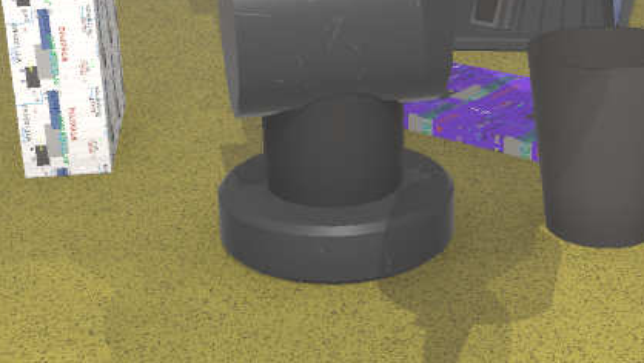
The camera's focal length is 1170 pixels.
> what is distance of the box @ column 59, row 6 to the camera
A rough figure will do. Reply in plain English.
It's about 0.77 m away.
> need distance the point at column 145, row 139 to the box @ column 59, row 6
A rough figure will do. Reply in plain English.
They're about 0.14 m apart.
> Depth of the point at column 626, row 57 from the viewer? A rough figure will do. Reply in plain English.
0.70 m.
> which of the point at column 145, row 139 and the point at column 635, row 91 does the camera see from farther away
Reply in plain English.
The point at column 145, row 139 is further away.
